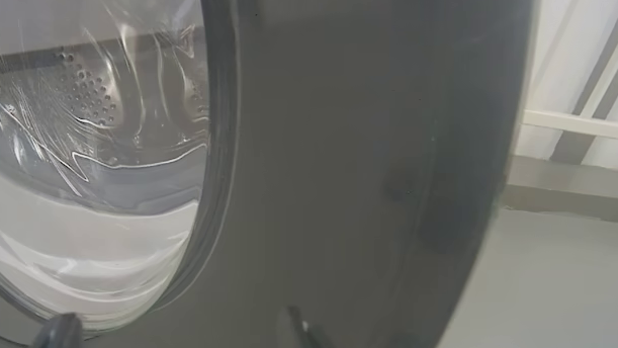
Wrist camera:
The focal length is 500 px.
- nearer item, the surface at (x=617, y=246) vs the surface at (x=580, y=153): The surface at (x=617, y=246).
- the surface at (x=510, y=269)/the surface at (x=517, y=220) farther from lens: The surface at (x=517, y=220).
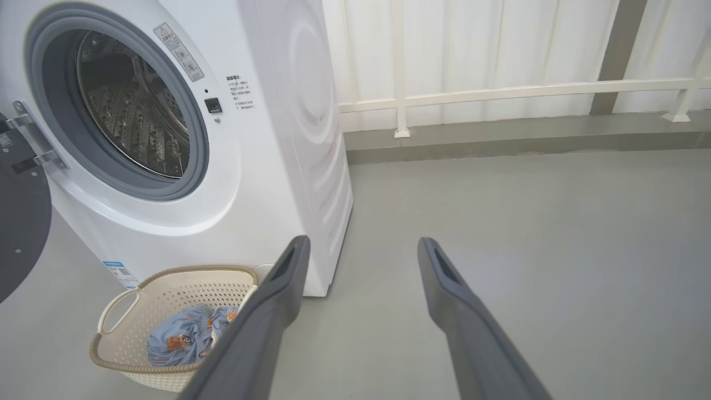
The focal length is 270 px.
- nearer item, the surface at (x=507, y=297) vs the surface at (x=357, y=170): The surface at (x=507, y=297).
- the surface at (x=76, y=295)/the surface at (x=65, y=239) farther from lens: The surface at (x=65, y=239).
